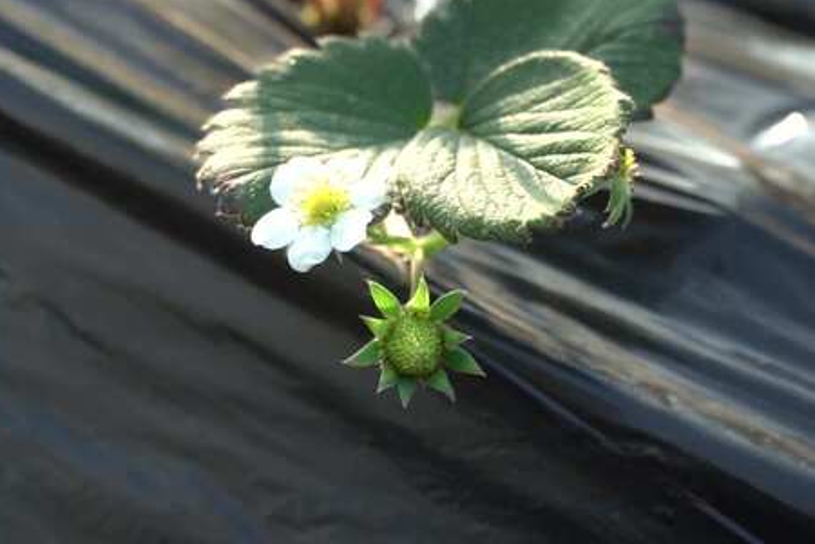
Grasp planning: width of the white strawberry flower at pixel (319, 209)? Round it.
3 cm.

Find the true width of the green unripe strawberry at pixel (413, 343). Round it.
3 cm.

How much distance separates the camera from the white strawberry flower at pixel (319, 209)?
A) 16 cm
B) 36 cm
C) 79 cm
D) 174 cm
B)

